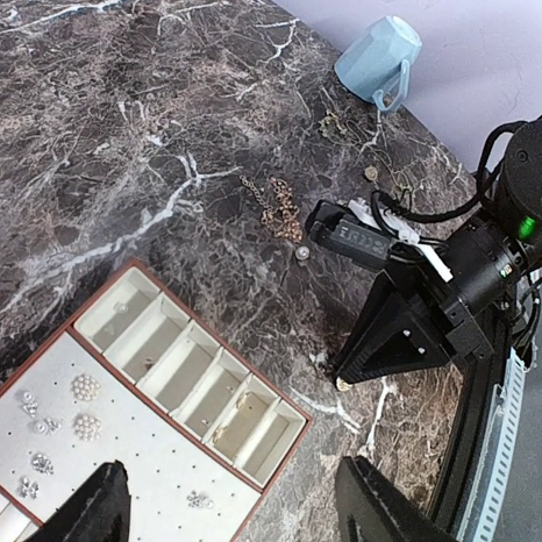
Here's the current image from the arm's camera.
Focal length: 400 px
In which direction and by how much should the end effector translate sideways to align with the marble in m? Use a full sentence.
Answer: The left-right offset of the marble with respect to the end effector is 0.134 metres to the left.
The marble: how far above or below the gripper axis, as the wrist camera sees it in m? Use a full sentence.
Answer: Looking through the wrist camera, the vertical separation between the gripper's forward line and the marble is 0.069 metres up.
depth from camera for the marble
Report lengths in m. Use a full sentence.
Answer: Looking through the camera, the marble is about 0.279 metres away.
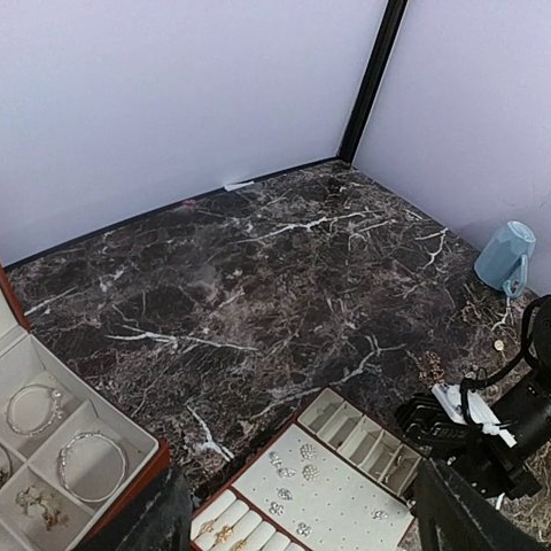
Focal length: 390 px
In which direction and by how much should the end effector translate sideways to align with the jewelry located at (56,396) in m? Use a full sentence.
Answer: The left-right offset of the jewelry located at (56,396) with respect to the end effector is 0.234 metres to the left.
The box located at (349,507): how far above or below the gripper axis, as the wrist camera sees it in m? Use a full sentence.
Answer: Looking through the wrist camera, the vertical separation between the gripper's forward line and the box located at (349,507) is 0.220 metres down.
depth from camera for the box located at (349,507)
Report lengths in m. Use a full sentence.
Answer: Looking through the camera, the box located at (349,507) is about 0.302 metres away.
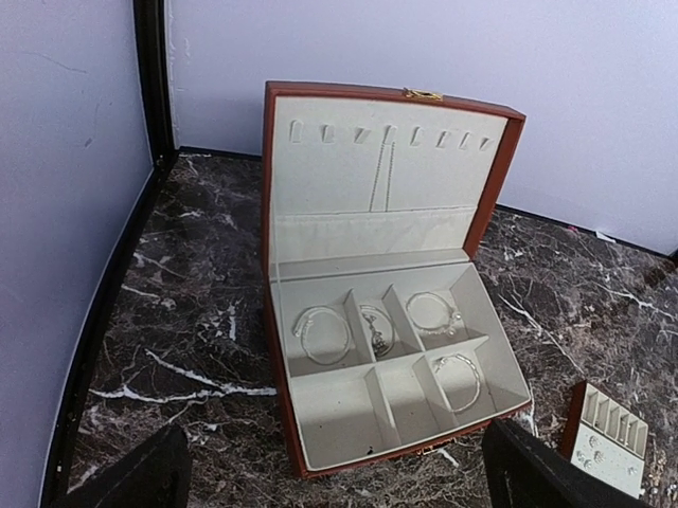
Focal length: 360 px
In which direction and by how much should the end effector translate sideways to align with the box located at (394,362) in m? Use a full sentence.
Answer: The left-right offset of the box located at (394,362) with respect to the end effector is 0.057 metres to the right.
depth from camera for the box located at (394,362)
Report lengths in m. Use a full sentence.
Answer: Looking through the camera, the box located at (394,362) is about 0.329 metres away.
